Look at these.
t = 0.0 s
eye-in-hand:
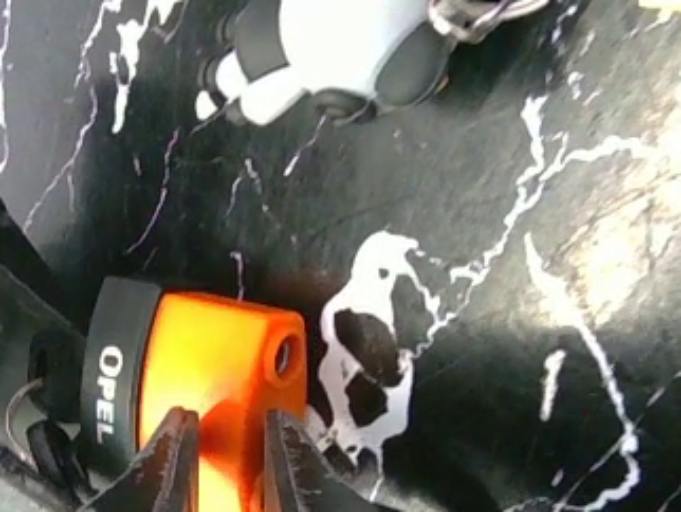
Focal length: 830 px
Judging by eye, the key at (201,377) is 0.146 m from the camera.
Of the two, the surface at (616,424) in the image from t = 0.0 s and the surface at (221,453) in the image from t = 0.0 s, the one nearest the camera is the surface at (616,424) in the image from t = 0.0 s.
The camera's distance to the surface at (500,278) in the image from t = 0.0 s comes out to 0.129 m.
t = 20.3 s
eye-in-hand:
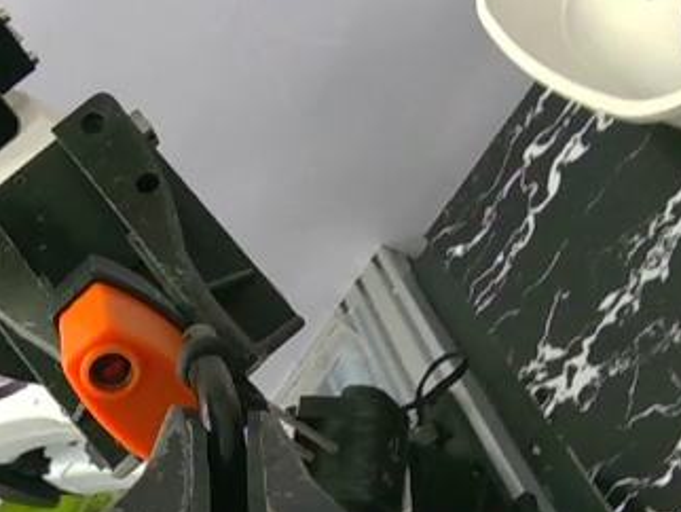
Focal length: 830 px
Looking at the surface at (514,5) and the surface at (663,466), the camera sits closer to the surface at (663,466).
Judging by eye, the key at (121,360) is 0.165 m from the camera.
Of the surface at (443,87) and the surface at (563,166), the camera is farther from the surface at (443,87).
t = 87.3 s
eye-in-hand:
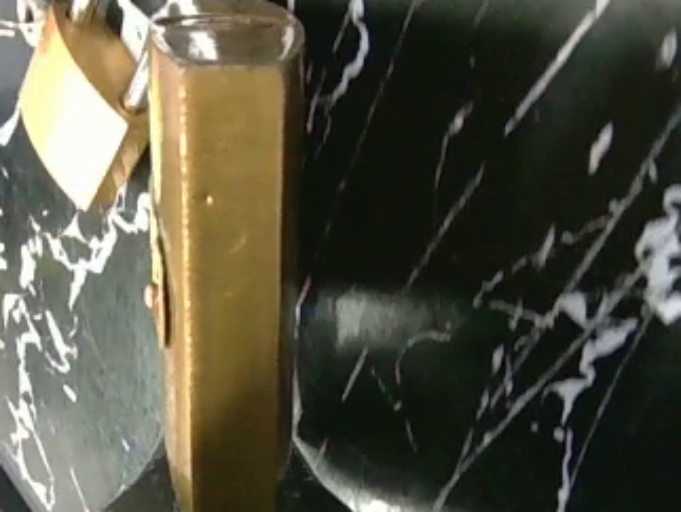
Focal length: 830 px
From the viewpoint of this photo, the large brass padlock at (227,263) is 0.073 m away.
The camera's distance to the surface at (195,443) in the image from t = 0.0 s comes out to 0.132 m.
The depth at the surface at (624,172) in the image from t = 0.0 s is 0.114 m.
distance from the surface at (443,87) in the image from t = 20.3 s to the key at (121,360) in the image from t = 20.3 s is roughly 0.642 m
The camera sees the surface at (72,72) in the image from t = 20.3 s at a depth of 0.677 m.
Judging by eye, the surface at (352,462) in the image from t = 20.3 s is 0.508 m from the camera.
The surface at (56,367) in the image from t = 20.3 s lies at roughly 0.245 m from the camera.
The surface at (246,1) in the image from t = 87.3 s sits 0.115 m from the camera.
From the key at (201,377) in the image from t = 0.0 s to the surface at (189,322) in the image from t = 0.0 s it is 0.010 m.
